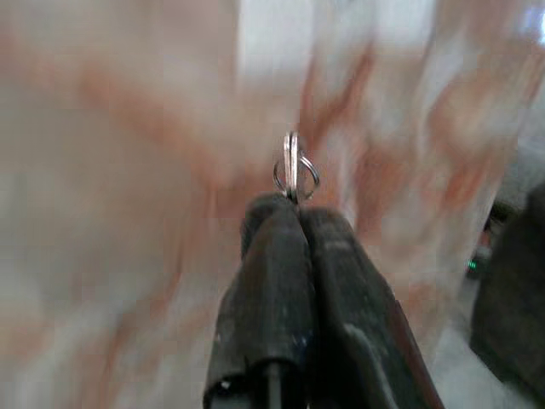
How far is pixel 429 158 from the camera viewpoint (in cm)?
22.1

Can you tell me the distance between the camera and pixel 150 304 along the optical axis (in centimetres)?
17.8

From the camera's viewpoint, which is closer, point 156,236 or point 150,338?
point 156,236

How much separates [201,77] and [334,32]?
63 millimetres

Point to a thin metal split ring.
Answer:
(295, 169)

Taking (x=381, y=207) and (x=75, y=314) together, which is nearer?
(x=75, y=314)

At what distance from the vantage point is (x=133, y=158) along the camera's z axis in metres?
0.14

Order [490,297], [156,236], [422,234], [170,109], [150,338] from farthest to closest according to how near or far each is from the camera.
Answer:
1. [490,297]
2. [422,234]
3. [150,338]
4. [156,236]
5. [170,109]

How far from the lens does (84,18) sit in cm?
11.1

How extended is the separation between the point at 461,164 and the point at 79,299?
24.6cm

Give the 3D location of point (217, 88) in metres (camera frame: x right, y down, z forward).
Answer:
(-0.021, -0.045, 0.140)

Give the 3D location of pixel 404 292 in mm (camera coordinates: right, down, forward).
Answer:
(116, 81, 291)

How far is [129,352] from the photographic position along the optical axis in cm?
18.8

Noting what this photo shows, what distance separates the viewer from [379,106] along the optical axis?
183 millimetres

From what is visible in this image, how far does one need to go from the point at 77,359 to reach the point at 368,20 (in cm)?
21.9

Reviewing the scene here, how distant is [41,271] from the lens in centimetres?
14.4

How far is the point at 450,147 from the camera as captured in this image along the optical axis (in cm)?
22.5

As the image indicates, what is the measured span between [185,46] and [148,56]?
0.01 m
